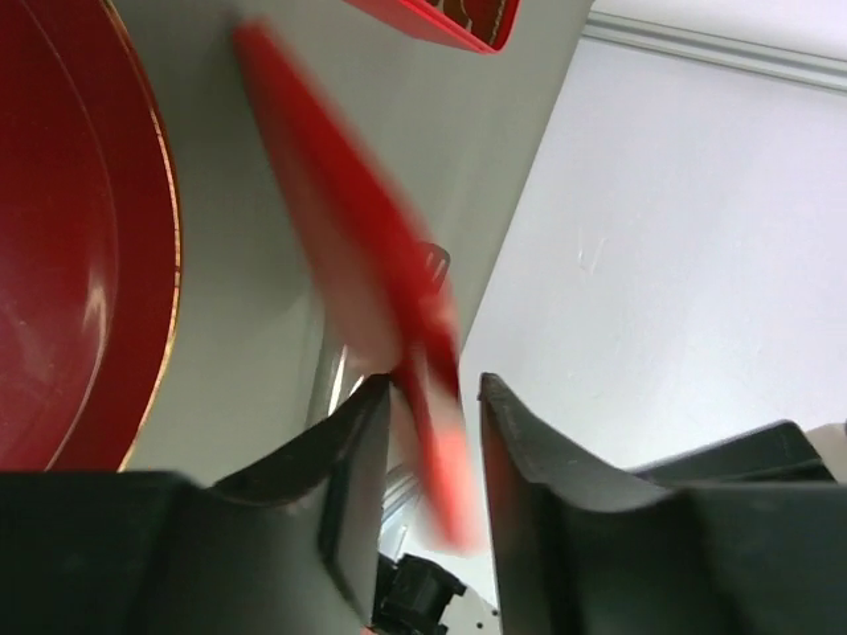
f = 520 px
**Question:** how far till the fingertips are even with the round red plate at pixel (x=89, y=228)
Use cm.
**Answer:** 6.5

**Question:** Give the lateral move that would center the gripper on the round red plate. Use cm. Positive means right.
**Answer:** -12.8

